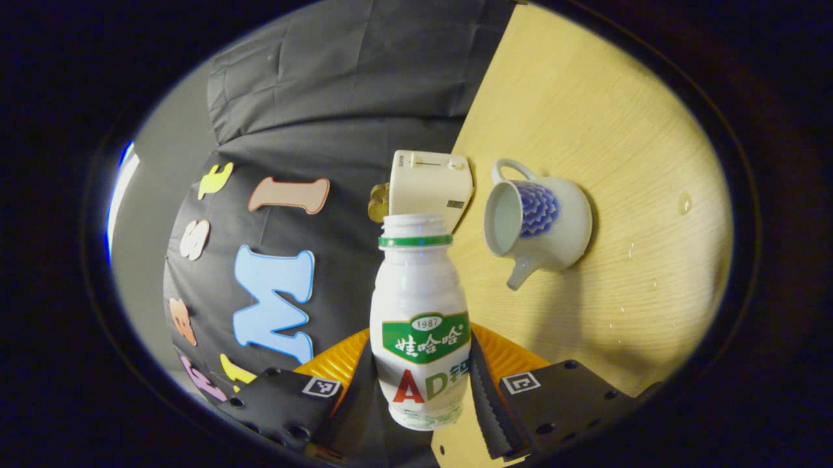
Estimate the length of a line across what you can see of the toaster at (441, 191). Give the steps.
Real size ≈ 14.0 cm
Endpoints: (389, 183), (471, 197)
Size in pixels = √((471 − 389)² + (197 − 183)²) = 83 px
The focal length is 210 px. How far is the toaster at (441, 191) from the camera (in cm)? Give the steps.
Depth = focal length × real size / size in pixels = 210 × 14.0 / 83 = 35.4 cm
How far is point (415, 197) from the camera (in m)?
0.348
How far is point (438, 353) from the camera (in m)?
0.084
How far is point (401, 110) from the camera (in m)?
0.497
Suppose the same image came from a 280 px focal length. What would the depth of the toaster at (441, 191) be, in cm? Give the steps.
Depth = focal length × real size / size in pixels = 280 × 14.0 / 83 = 47.2 cm
